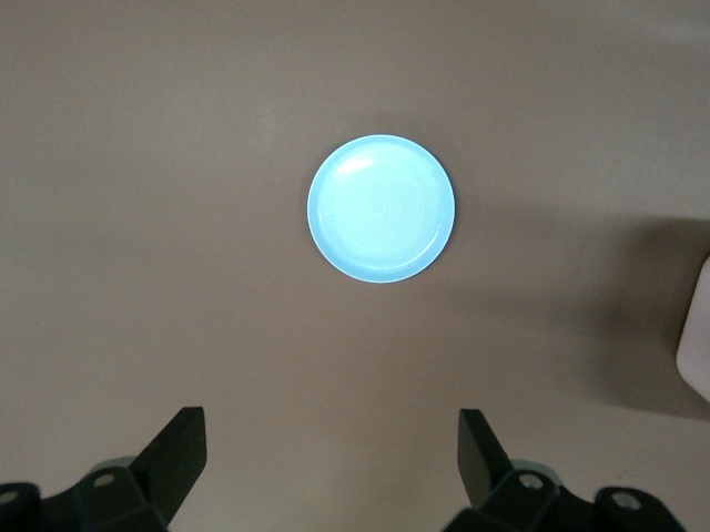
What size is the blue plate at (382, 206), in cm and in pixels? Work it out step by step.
Real size ≈ 18.9 cm
Opposite edges: (348, 275), (414, 142)
Size in the image = √((414 − 348)² + (275 − 142)²) = 148 px
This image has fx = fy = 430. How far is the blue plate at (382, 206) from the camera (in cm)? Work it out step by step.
Depth = focal length × real size ÷ size in the image = 430 × 18.9 ÷ 148 = 54.9 cm
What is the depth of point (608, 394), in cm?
57.6
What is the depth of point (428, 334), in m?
0.59
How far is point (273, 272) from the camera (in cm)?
59.9
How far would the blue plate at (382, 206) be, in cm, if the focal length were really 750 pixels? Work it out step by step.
Depth = focal length × real size ÷ size in the image = 750 × 18.9 ÷ 148 = 95.8 cm
